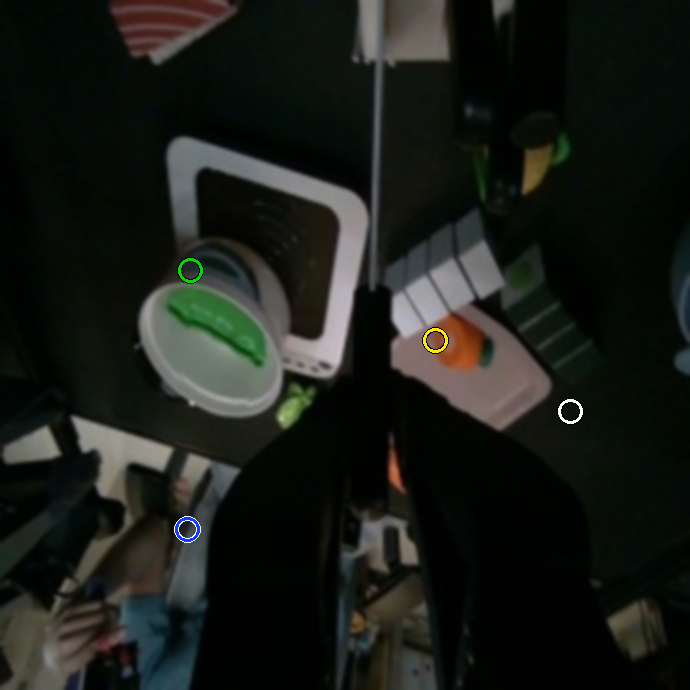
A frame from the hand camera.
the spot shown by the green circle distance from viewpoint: 30.5 centimetres
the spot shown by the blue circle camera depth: 103.5 centimetres
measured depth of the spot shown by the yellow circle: 39.8 centimetres
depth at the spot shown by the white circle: 44.1 centimetres
